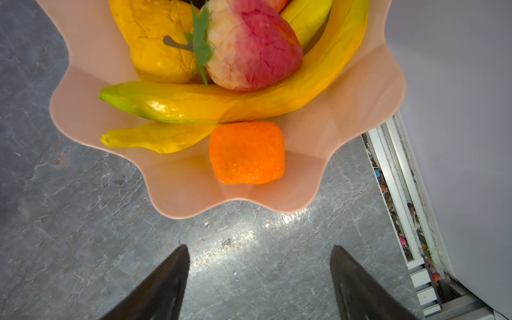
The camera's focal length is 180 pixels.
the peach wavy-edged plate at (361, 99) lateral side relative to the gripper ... right
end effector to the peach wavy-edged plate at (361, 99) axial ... 0.076 m
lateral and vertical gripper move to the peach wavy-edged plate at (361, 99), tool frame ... right by 0.079 m; up by 0.061 m
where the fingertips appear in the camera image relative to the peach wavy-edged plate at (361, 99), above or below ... below
